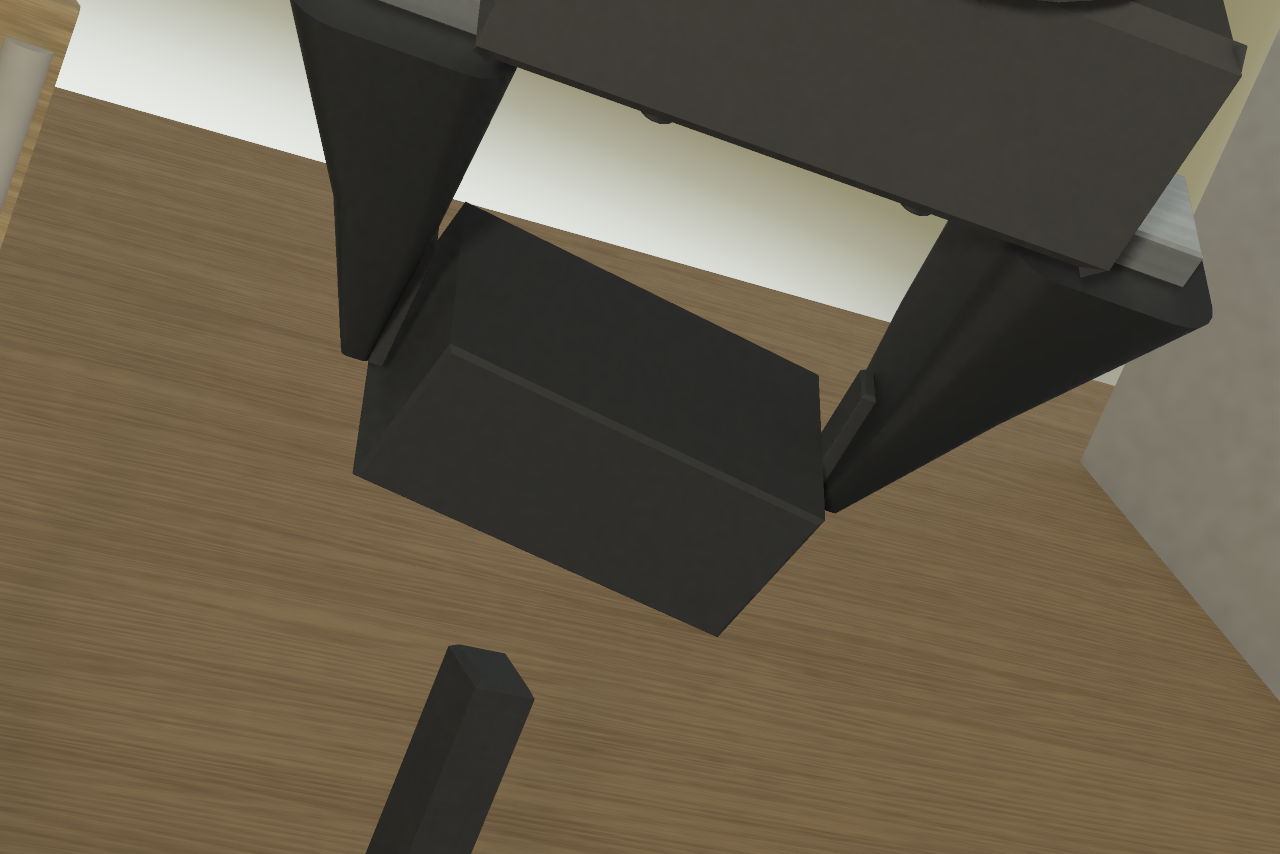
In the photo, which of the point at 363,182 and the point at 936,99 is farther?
the point at 363,182

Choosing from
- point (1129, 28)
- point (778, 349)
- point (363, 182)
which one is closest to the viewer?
point (1129, 28)

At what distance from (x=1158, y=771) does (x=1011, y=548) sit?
809 mm

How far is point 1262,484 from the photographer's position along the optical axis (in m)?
4.558

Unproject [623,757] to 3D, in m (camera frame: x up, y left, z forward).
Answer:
(-0.368, 0.018, 3.101)

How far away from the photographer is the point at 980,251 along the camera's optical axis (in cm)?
35.8

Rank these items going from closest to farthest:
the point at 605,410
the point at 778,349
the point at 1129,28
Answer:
the point at 1129,28
the point at 605,410
the point at 778,349

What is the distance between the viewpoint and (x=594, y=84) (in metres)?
0.320

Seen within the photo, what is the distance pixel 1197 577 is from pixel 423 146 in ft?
14.599

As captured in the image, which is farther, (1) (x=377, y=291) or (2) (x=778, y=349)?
(2) (x=778, y=349)

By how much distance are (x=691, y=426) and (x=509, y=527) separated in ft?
0.093

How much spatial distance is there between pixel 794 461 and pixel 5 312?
3436 mm

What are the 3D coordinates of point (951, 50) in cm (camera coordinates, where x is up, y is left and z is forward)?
(4.3, -3.5, 31.6)

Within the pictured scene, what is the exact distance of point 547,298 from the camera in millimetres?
375

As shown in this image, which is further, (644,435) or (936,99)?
(644,435)

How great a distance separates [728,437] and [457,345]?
0.042 metres

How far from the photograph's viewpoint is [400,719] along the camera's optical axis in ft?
9.731

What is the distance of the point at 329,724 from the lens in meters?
2.886

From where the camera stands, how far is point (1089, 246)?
334mm

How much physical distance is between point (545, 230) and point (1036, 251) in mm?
5036

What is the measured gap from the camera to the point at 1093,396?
586.6 centimetres

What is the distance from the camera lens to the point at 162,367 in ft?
12.267

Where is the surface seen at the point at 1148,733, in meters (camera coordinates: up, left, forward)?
(-0.429, -0.711, 3.896)
